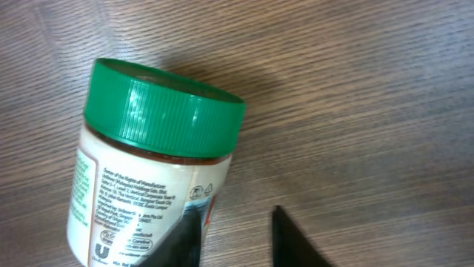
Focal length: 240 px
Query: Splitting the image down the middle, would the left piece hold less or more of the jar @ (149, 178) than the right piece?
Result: more
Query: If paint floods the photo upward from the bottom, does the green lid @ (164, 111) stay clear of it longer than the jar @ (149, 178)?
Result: yes
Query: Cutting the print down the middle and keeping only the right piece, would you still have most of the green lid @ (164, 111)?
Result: no
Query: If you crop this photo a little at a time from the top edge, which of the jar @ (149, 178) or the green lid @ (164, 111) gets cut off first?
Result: the green lid
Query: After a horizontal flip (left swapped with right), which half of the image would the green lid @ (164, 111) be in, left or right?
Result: right
